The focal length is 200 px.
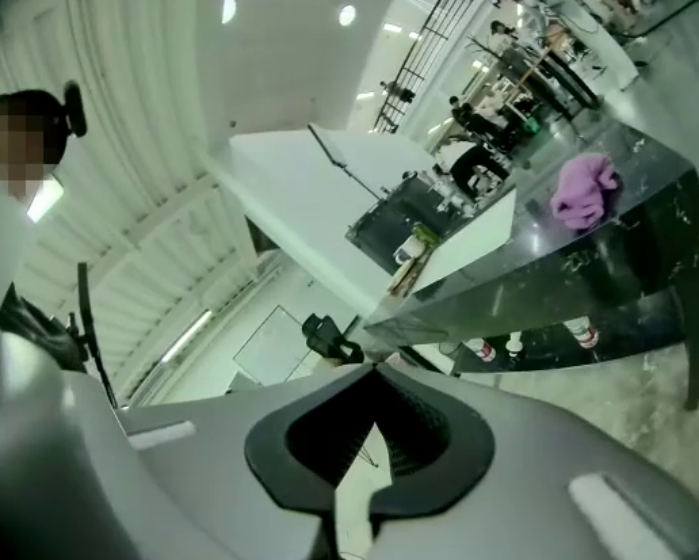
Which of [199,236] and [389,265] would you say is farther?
[199,236]

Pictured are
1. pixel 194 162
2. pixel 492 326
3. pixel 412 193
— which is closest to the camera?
pixel 492 326

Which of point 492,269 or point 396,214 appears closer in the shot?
point 492,269

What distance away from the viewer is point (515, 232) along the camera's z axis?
29.9cm

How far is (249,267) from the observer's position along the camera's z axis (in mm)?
3599

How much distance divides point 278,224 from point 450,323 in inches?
53.16

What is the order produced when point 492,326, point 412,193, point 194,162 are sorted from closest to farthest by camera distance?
1. point 492,326
2. point 194,162
3. point 412,193

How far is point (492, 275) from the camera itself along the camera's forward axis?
0.29m

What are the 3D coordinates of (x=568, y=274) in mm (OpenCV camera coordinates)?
(291, -3, 189)

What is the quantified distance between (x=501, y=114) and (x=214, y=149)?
3.97 m

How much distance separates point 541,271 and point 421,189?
7.763 feet

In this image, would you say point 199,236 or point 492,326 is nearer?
point 492,326

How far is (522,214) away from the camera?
30.8 cm

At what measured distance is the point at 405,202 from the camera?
7.096ft

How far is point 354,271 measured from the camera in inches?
55.31

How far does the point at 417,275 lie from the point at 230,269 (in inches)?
134.11

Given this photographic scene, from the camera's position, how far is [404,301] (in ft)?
2.15

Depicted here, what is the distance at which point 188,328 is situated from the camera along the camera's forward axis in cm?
312.2

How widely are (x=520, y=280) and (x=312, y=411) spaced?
0.33 m

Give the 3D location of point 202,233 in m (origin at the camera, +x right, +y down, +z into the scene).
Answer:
(-1.918, -0.569, 2.399)

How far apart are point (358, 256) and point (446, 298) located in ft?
3.55

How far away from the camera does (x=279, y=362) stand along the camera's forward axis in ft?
11.12

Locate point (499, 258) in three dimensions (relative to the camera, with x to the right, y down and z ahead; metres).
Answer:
(0.259, -0.036, 0.302)
